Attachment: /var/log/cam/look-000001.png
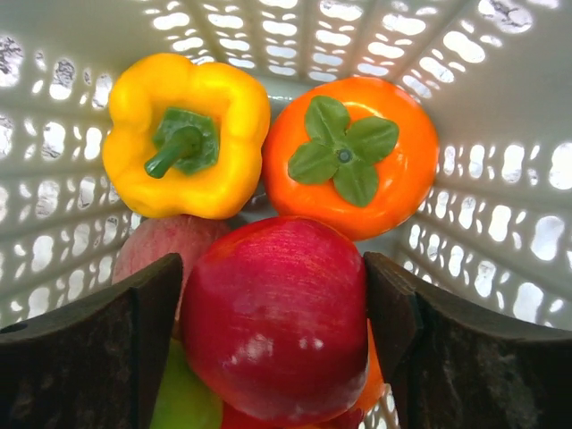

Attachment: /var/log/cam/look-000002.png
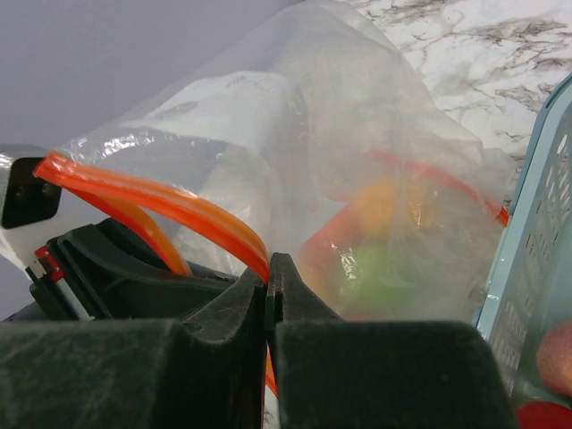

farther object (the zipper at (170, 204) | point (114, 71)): point (114, 71)
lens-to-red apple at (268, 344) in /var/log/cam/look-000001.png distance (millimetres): 106
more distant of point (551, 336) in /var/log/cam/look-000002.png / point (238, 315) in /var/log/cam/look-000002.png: point (551, 336) in /var/log/cam/look-000002.png
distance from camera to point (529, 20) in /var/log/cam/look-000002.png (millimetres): 420
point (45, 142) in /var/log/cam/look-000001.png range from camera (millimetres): 124
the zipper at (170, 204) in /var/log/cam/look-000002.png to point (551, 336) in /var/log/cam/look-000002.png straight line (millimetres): 276
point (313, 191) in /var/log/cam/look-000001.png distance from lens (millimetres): 162
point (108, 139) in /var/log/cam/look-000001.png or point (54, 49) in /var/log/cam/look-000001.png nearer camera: point (54, 49) in /var/log/cam/look-000001.png
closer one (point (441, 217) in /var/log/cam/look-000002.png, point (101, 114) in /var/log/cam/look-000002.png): point (441, 217) in /var/log/cam/look-000002.png
